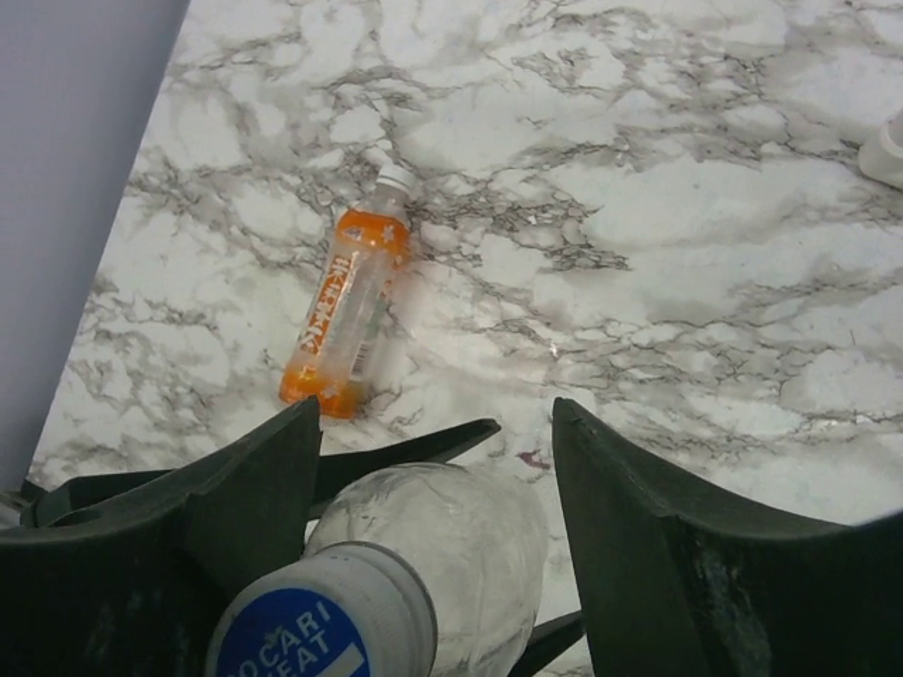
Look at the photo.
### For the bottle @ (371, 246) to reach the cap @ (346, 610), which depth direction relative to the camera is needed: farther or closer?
closer

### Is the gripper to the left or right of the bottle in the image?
right

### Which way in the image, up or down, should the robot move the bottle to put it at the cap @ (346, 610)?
down

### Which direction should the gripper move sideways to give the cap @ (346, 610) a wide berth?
right

